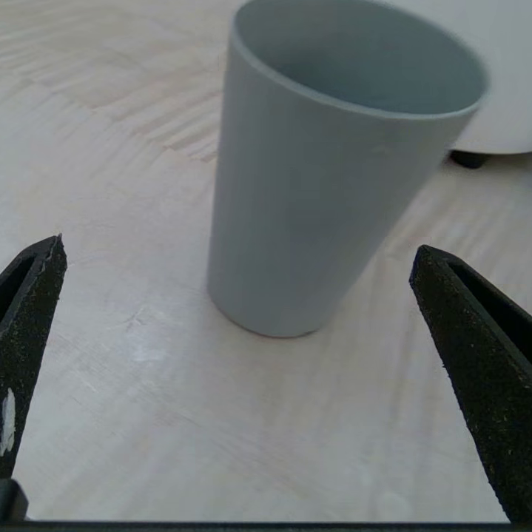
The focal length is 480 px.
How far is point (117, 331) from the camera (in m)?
0.203
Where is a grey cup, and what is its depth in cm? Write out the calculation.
Pixel: (328, 171)
Edges: (217, 159), (429, 177)
Span in the image = √((429 - 217)² + (177 - 159)²) = 213 px
True span ≈ 6.7 cm
Depth = focal length · true span / span in the image = 480 · 6.7 / 213 = 15.1 cm
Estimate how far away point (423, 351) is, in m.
0.211
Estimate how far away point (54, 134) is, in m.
0.291
